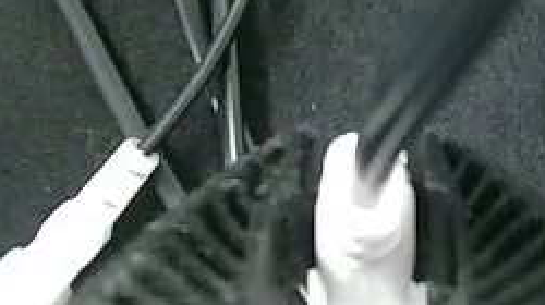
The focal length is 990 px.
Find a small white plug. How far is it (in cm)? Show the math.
Position in the image: (369, 303)
Edges: (315, 242), (415, 242)
Size in pixels = 415 − 315 = 100 px
True size ≈ 1.2 cm
Depth = focal length × true size ÷ size in pixels = 990 × 1.2 ÷ 100 = 11.9 cm
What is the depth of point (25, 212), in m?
0.191
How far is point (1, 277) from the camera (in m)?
0.174
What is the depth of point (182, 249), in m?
0.108
